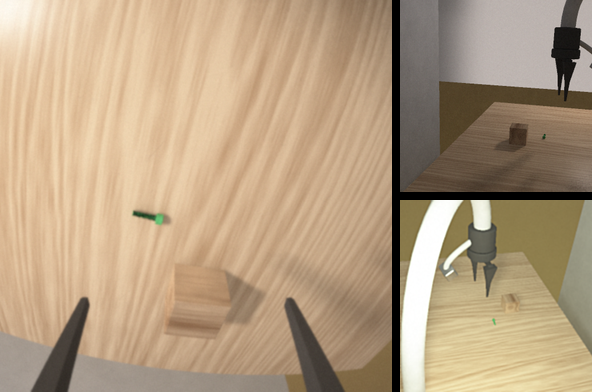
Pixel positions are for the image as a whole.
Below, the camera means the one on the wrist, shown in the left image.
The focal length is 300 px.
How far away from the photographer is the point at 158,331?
1.042 feet

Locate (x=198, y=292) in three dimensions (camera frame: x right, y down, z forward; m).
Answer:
(0.002, 0.081, 0.240)

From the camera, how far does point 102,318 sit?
11.95 inches

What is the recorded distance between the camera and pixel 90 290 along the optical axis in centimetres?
28.2

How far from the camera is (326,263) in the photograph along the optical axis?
28.2 cm

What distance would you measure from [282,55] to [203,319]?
21.7 centimetres

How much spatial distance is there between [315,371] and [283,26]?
0.201 meters

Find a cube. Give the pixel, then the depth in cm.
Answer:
(196, 302), 22.9 cm

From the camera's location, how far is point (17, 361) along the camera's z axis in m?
0.501

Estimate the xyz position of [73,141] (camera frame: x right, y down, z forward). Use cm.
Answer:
(-9.2, -4.1, 20.8)

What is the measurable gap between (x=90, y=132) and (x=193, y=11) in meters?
0.113

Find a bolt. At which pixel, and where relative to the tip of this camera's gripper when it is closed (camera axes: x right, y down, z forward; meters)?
[151, 217], offset (-0.033, -0.025, 0.125)

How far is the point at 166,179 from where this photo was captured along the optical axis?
0.228 meters

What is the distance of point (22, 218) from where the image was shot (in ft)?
0.777

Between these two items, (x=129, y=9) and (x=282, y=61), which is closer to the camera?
(x=129, y=9)

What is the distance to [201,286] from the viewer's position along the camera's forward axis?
0.248 m

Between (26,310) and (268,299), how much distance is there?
0.923 ft
